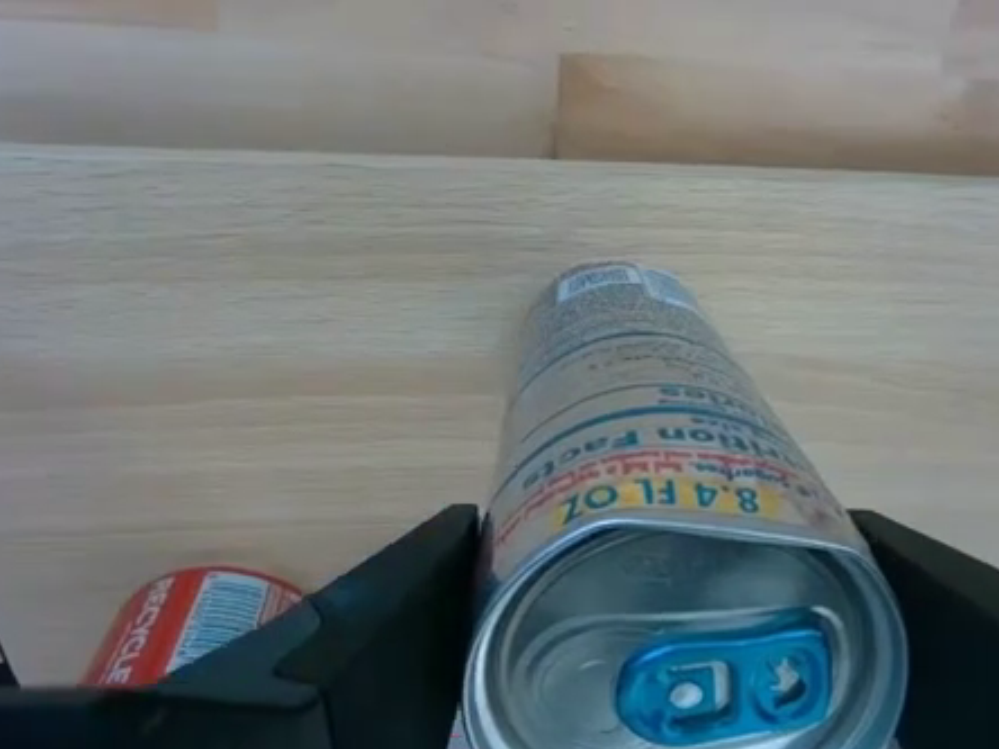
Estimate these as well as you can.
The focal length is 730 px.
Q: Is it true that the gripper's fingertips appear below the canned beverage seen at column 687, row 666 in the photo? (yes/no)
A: No.
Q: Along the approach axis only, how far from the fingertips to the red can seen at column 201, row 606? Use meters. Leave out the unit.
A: 0.076
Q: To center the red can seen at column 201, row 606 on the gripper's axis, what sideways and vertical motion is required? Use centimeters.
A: 12.2 to the left, 6.6 down
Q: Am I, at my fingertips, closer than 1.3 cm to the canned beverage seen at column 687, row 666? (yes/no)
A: No.
